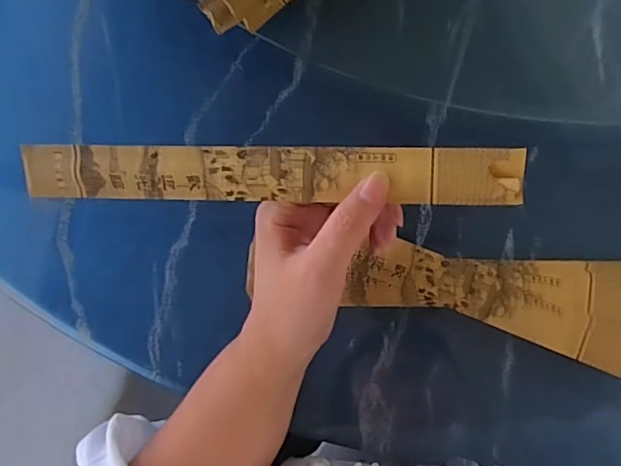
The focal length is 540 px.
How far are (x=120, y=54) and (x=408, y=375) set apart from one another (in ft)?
1.754

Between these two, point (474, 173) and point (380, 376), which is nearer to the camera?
point (474, 173)

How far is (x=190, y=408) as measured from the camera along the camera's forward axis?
322mm

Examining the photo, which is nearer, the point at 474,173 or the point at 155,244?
the point at 474,173

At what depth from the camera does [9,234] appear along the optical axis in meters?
0.399

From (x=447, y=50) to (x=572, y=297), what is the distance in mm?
190

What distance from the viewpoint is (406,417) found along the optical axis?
0.720 meters

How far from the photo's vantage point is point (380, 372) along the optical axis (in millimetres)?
360

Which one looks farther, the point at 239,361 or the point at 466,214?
the point at 466,214

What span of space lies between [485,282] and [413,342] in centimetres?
42.3

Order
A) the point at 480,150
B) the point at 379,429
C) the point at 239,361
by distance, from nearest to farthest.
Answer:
the point at 480,150 < the point at 239,361 < the point at 379,429

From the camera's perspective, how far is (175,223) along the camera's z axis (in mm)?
387

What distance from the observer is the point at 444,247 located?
14.32 inches

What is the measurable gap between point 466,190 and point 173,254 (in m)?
0.218

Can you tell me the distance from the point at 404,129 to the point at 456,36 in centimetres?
7.6

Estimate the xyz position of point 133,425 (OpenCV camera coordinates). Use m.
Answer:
(-0.119, 0.130, 0.375)

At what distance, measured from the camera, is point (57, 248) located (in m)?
0.400

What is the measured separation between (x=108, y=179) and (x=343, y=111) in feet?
0.564

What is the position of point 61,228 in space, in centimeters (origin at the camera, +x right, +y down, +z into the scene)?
(-17.7, -0.3, 39.8)

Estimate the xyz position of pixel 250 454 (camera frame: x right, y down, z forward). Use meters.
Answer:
(-0.035, 0.132, 0.327)

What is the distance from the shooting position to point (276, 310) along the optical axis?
28.3cm

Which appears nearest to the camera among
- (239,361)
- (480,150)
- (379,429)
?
(480,150)

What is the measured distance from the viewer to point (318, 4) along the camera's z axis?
1.293 ft
